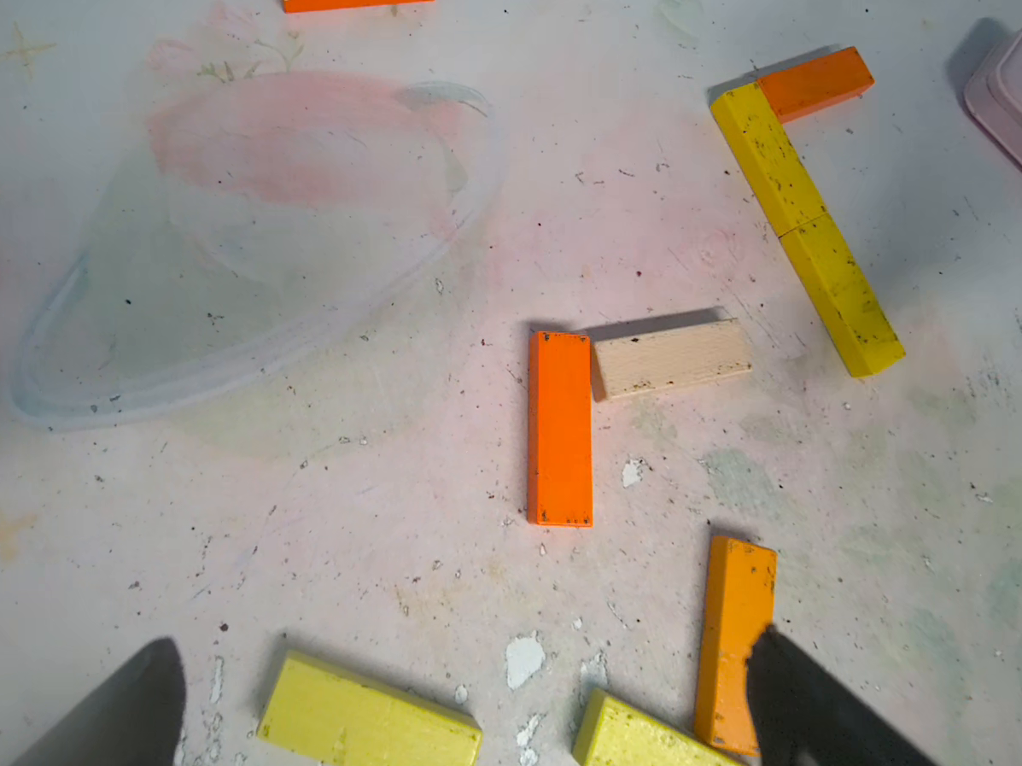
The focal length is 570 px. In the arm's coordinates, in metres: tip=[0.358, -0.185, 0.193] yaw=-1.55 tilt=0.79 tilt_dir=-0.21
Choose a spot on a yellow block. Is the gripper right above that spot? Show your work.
Yellow block: at (337, 716)
Going straight down, the gripper lands at: (379, 550)
Offset right in the image ~ -0.015 m
Offset up in the image ~ -0.058 m
Image right, in the arm's axes = (cos(yaw), sin(yaw)) = (cos(-1.55), sin(-1.55)) = (0.021, -1.000)
Image up, in the arm's axes = (-sin(yaw), cos(yaw)) = (1.000, 0.021)
Move = offset right * image right + offset up * image up = -0.015 * (0.021, -1.000) + (-0.058) * (1.000, 0.021) = (-0.058, 0.014) m
Target = tip + move = (0.358, -0.185) + (-0.058, 0.014) = (0.300, -0.171) m
Length of the move = sqrt((-0.058)**2 + 0.014**2) = 0.060 m
Lined up (within 0.02 m)? 0.060 >= 0.02, so no
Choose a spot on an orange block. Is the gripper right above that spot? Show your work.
Orange block: at (559, 353)
Going straight down, the gripper lands at: (379, 550)
Offset right in the image ~ 0.085 m
Offset up in the image ~ 0.087 m
Image right, in the arm's axes = (cos(yaw), sin(yaw)) = (cos(-1.55), sin(-1.55)) = (0.021, -1.000)
Image up, in the arm's axes = (-sin(yaw), cos(yaw)) = (1.000, 0.021)
Move = offset right * image right + offset up * image up = 0.085 * (0.021, -1.000) + 0.087 * (1.000, 0.021) = (0.089, -0.083) m
Target = tip + move = (0.358, -0.185) + (0.089, -0.083) = (0.447, -0.268) m
Length of the move = sqrt(0.089**2 + (-0.083)**2) = 0.122 m
Lined up (within 0.02 m)? 0.122 >= 0.02, so no
